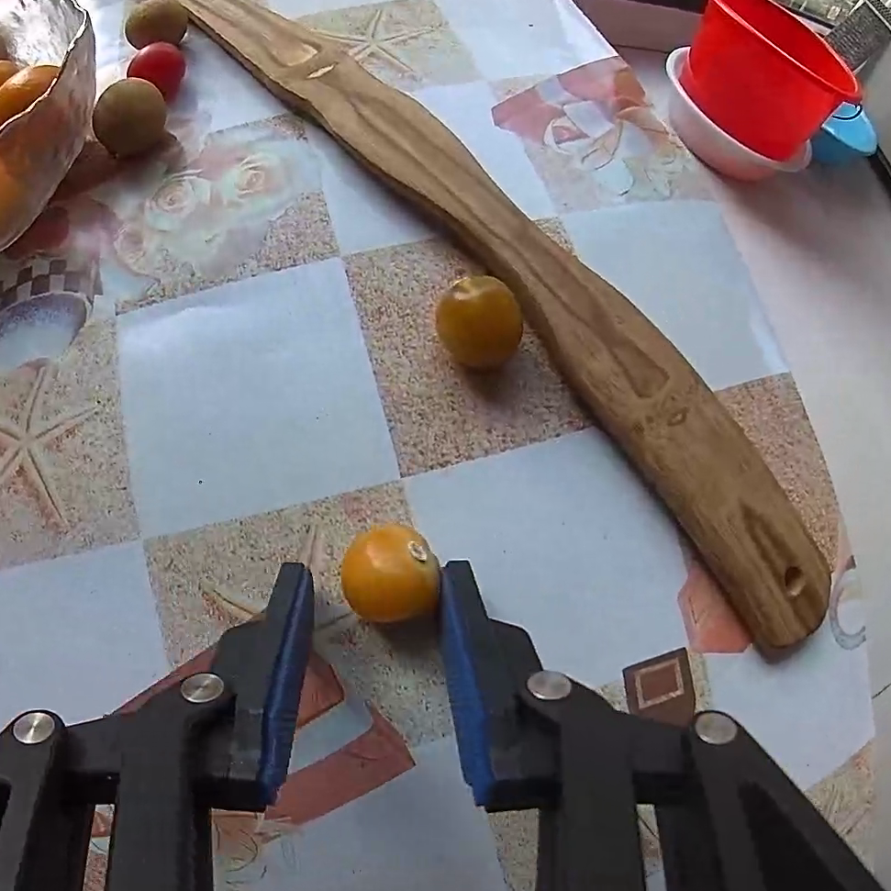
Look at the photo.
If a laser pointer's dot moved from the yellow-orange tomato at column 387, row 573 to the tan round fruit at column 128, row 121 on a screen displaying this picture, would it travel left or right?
left
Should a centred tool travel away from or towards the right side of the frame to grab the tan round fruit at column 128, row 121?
away from
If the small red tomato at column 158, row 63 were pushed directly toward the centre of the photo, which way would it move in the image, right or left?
right
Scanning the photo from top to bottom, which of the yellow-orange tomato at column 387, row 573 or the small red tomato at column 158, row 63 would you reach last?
the yellow-orange tomato
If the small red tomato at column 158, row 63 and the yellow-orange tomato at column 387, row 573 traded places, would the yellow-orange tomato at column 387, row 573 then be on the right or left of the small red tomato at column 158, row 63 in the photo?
left
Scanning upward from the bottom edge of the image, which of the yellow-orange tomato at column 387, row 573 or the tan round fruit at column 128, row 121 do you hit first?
the yellow-orange tomato
